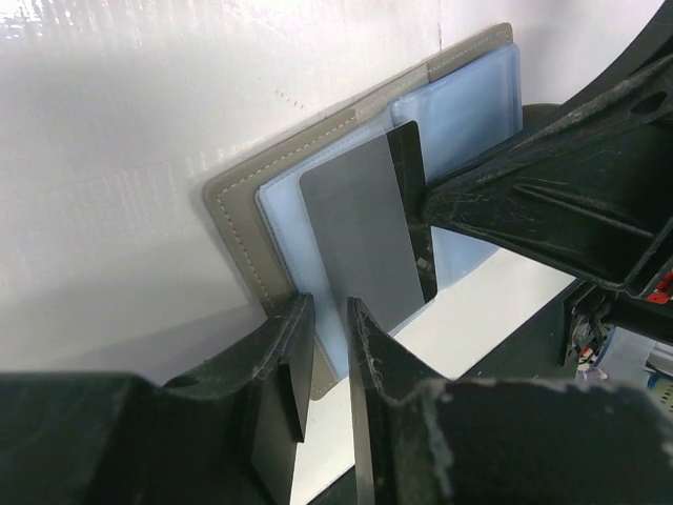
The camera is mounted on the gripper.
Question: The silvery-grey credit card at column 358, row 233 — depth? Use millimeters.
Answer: 160 millimeters

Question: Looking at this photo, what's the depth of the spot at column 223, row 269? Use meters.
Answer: 0.132 meters

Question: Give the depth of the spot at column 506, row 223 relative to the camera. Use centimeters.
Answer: 16.2 centimeters

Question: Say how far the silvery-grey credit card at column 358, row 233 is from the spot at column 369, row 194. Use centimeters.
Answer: 1.6 centimeters

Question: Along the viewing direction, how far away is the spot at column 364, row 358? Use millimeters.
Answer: 87 millimeters

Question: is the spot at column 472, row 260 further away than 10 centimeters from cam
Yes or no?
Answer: Yes

